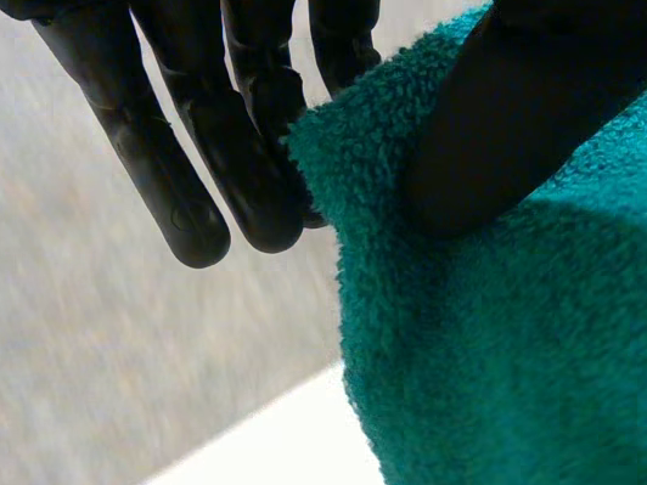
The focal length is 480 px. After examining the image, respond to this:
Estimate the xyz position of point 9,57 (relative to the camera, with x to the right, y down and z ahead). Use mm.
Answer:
(-400, -235, 612)

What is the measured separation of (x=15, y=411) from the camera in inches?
24.70

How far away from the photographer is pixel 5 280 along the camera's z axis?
61.9 centimetres

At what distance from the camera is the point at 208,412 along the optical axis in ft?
2.30

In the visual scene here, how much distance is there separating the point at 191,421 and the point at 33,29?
1.876 ft

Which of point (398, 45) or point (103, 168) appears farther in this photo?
point (398, 45)

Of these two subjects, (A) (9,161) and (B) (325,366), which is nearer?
(A) (9,161)

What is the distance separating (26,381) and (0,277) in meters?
0.14

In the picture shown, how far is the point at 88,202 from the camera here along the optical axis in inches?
25.36

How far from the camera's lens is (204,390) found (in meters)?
0.70

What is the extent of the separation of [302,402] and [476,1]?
70.8cm

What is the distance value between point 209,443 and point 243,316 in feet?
0.64

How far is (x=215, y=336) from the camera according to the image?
27.59 inches

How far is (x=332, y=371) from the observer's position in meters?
0.74

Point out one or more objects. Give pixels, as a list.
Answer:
- teal towel (545, 362)

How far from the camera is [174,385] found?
68.6 centimetres

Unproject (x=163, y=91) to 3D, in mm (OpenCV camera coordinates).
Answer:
(-221, -209, 666)
